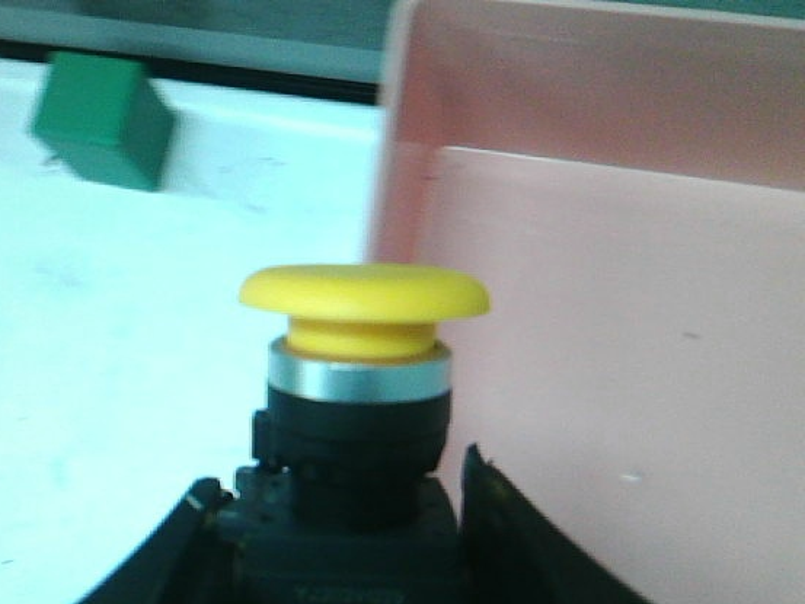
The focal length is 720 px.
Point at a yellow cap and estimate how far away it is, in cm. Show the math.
Position in the image: (354, 312)
Edges: (280, 312), (485, 312)
Size in the image = 485 − 280 = 205 px
True size ≈ 2.7 cm
Distance = focal length × true size / size in the image = 720 × 2.7 / 205 = 9.5 cm
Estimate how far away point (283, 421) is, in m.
0.10
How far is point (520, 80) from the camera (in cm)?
30.6
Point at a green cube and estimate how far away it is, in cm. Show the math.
Position in the image: (101, 117)
Edges: (40, 103), (170, 134)
Size in the image = √((170 − 40)² + (134 − 103)²) = 134 px
True size ≈ 6.4 cm
Distance = focal length × true size / size in the image = 720 × 6.4 / 134 = 34.4 cm
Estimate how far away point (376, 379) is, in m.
0.09
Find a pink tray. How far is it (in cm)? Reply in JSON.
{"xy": [596, 156], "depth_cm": 34.7}
